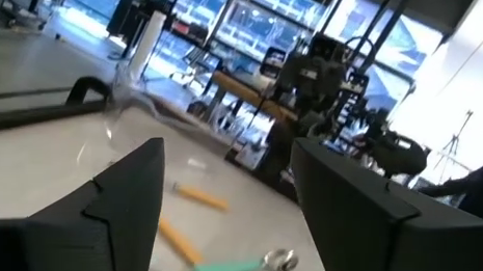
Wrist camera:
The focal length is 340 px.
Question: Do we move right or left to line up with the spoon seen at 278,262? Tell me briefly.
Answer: Hmm, right.

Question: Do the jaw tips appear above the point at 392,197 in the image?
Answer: Yes.

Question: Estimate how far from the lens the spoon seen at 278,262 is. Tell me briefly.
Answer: Estimated at 18.3 inches.

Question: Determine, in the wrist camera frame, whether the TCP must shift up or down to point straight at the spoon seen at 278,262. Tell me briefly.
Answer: In the picture, down.

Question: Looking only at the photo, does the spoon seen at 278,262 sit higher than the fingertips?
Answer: No.

